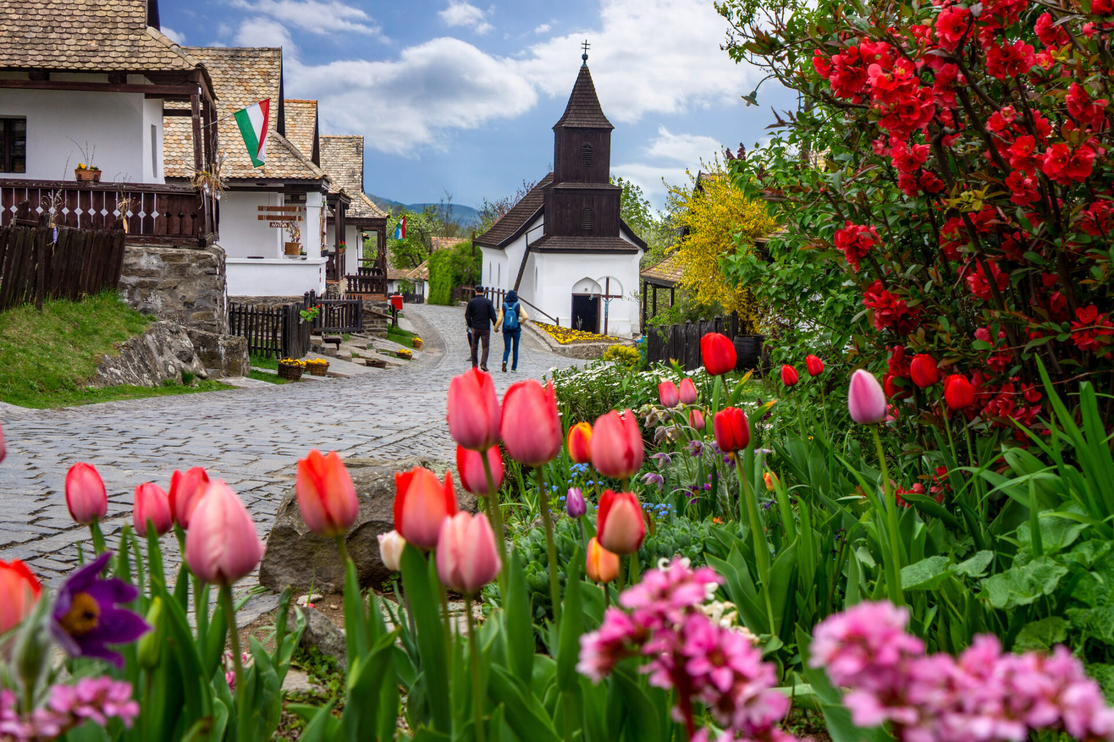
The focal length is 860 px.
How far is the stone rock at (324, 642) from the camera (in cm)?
256.4
